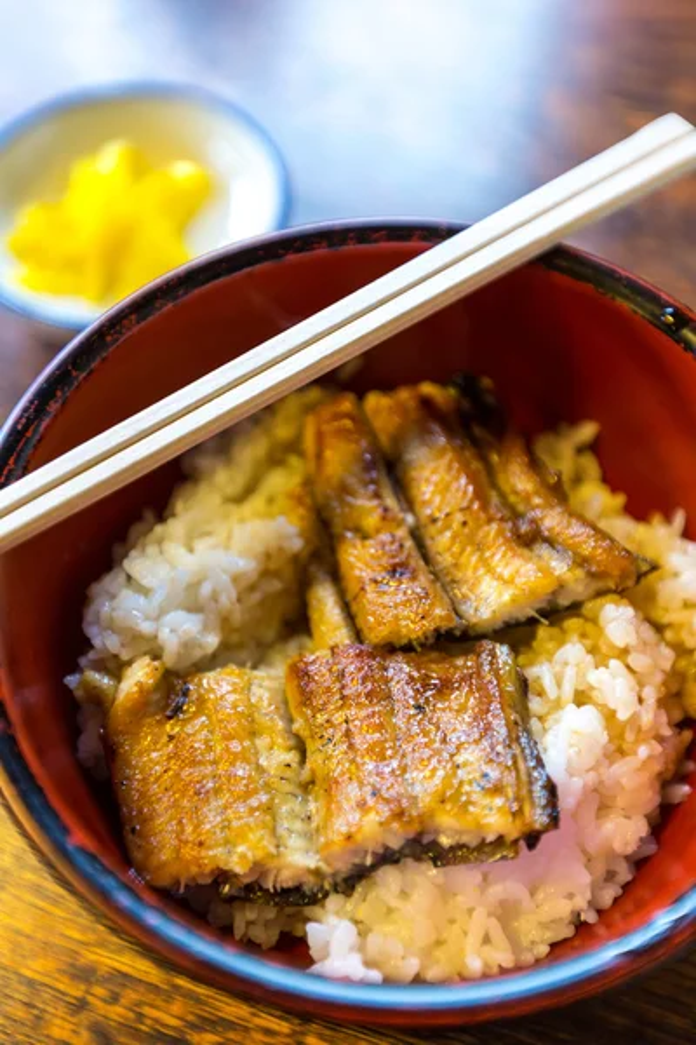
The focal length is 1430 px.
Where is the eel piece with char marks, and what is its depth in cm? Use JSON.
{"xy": [371, 532], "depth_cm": 30.4}
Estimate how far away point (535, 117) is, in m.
0.407
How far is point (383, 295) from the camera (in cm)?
29.5
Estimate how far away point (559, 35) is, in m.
0.427
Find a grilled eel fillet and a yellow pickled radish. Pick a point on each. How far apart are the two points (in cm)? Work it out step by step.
Grilled eel fillet: pixel (347, 775), depth ≈ 27.0 cm
Yellow pickled radish: pixel (176, 190), depth ≈ 38.8 cm
Offset across the image ≈ 14.5 cm
Depth offset = 38.8 - 27.0 = 11.8 cm
Straight-line distance = sqrt(offset across the image^2 + depth offset^2) = sqrt(14.5^2 + 11.8^2) = 18.7 cm
